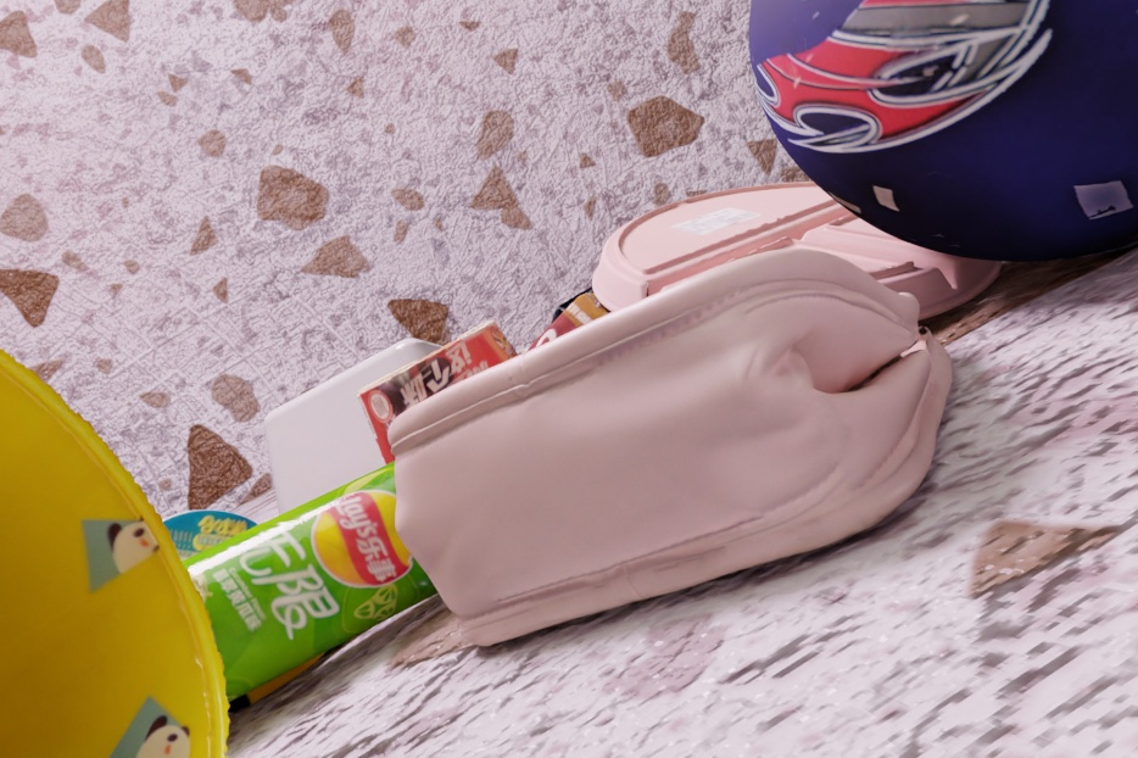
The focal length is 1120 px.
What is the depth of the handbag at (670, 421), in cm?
45.3
